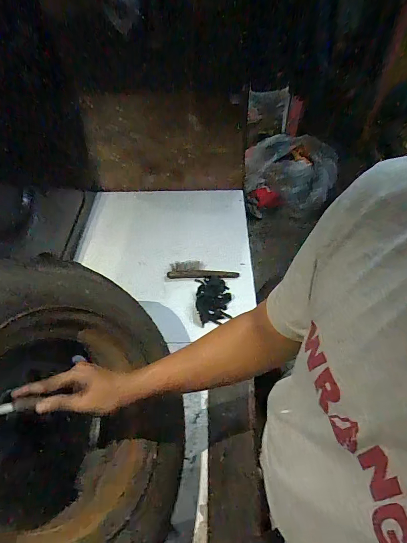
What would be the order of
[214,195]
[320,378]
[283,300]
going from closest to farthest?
1. [320,378]
2. [283,300]
3. [214,195]

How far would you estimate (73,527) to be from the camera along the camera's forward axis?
436mm

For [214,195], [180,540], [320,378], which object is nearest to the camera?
[320,378]

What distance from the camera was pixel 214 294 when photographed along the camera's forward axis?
878mm

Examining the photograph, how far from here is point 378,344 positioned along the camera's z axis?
220mm

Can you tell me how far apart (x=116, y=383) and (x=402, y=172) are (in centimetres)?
40.4

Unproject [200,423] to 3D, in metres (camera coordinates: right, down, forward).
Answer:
(-0.007, 0.328, 0.682)

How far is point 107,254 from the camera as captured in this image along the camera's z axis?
96.6cm

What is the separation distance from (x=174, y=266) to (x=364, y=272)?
0.70 meters

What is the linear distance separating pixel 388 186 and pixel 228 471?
619 millimetres

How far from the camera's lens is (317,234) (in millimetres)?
308

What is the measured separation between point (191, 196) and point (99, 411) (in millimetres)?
858

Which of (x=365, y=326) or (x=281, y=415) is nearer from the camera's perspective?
(x=365, y=326)

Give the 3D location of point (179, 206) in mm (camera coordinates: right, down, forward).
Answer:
(-85, -231, 1120)

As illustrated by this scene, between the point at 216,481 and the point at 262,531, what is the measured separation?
0.367ft

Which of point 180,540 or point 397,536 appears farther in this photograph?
point 180,540

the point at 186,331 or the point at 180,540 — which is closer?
the point at 180,540

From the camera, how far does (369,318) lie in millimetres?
230

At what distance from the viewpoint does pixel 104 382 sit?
42.8cm

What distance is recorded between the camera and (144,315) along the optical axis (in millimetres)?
627

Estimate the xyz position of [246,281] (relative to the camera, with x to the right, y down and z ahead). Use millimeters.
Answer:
(122, 29, 902)

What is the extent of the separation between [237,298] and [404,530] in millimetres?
690

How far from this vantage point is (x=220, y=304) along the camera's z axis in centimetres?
86.5
